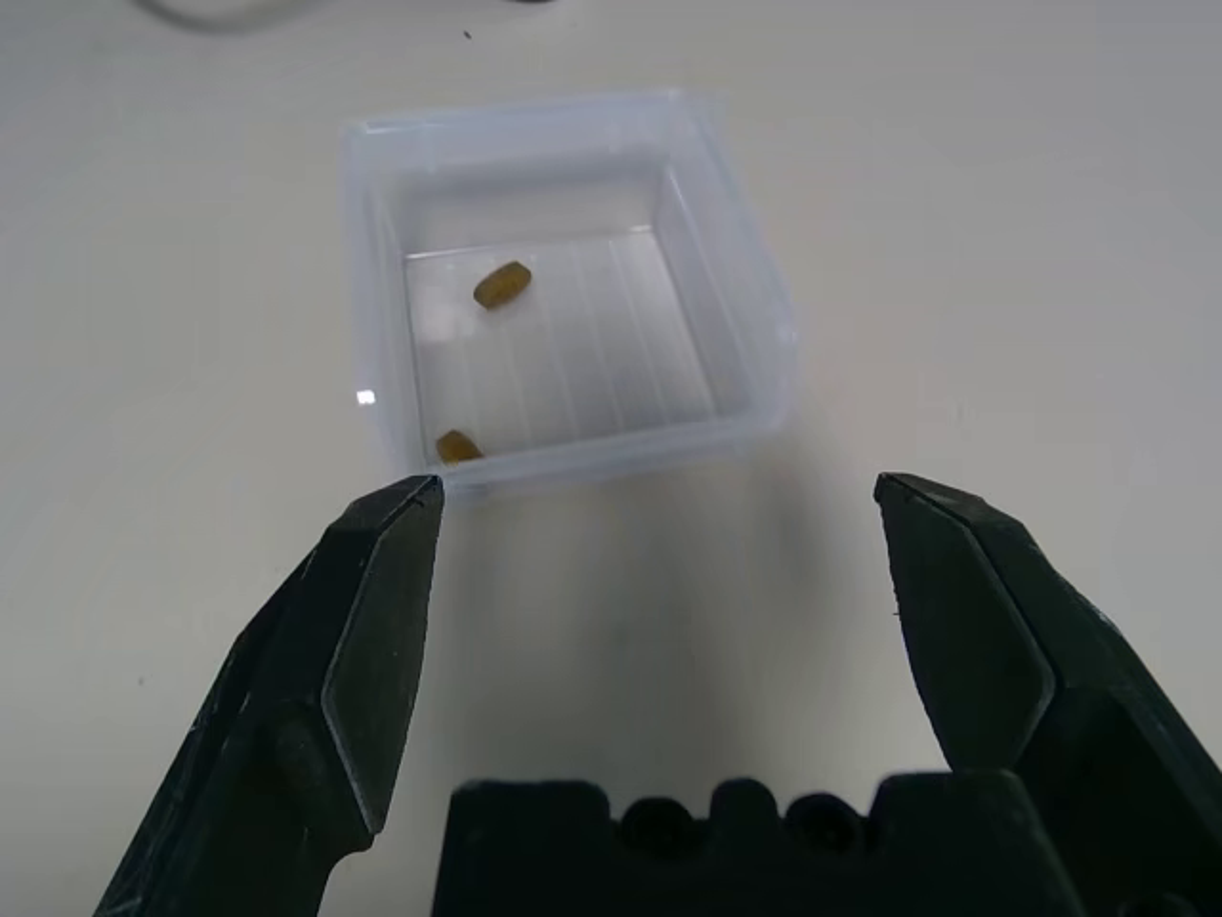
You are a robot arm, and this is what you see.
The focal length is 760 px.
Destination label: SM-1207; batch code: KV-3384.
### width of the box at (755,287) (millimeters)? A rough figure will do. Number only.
117

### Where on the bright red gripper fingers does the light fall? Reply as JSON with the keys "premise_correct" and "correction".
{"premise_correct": false, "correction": "The gripper fingers are black or very dark, not bright red."}

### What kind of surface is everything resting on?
Everything is resting on a plain, pale, smooth surface.

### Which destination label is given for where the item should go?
The destination label is SM-1207.

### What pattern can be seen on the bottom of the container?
Thin parallel lines

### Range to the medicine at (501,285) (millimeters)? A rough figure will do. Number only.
211

